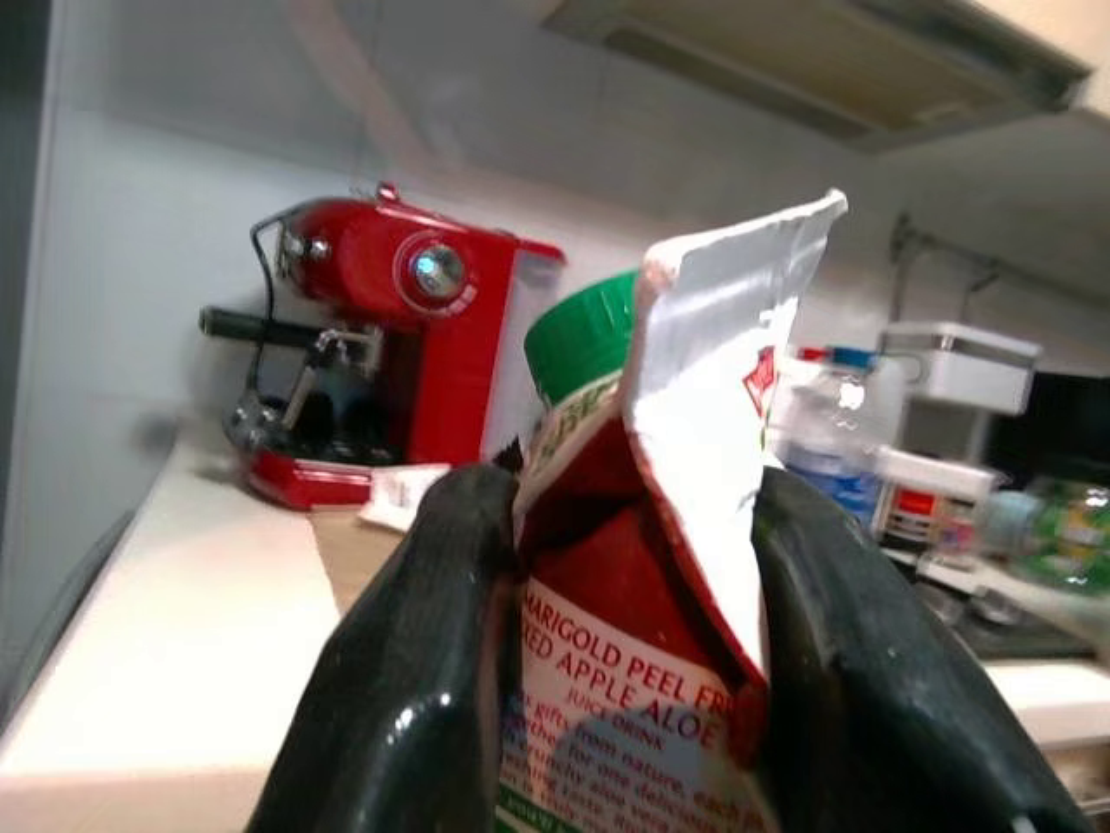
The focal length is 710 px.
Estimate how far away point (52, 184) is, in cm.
68.1
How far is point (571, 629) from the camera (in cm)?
7.2
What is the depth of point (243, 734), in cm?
28.1
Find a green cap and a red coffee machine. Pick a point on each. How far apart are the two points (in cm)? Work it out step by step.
Green cap: at (576, 342), depth ≈ 8.2 cm
Red coffee machine: at (434, 299), depth ≈ 61.6 cm
Gap across the image ≈ 14.9 cm
Depth gap = 61.6 − 8.2 = 53.4 cm
Total distance = √(gap across the image² + depth gap²) = √(14.9² + 53.4²) = 55.4 cm
